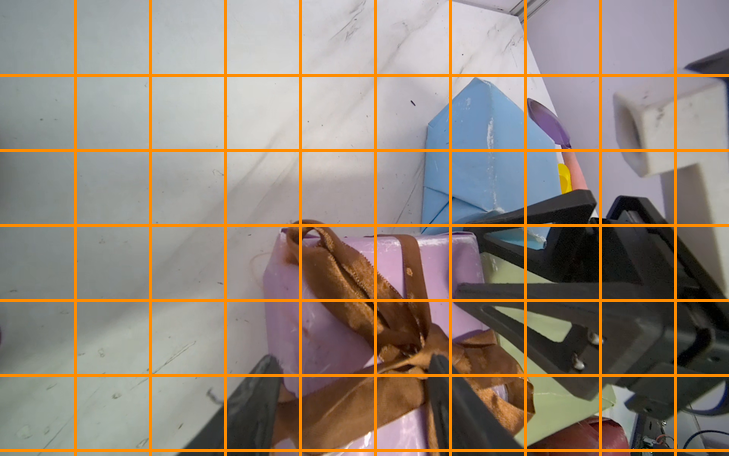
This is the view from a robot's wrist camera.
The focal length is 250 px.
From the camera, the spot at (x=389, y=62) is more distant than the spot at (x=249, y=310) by thirteen centimetres.
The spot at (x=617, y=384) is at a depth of twelve centimetres.
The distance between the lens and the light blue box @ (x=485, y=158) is twenty-two centimetres.
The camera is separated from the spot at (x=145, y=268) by fifteen centimetres.
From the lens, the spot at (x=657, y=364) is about eleven centimetres away.
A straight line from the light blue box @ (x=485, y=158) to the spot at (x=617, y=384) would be sixteen centimetres long.
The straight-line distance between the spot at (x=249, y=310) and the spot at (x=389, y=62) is twenty-eight centimetres.
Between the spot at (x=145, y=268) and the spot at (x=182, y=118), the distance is nine centimetres.
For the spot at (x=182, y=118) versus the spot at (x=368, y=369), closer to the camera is the spot at (x=368, y=369).
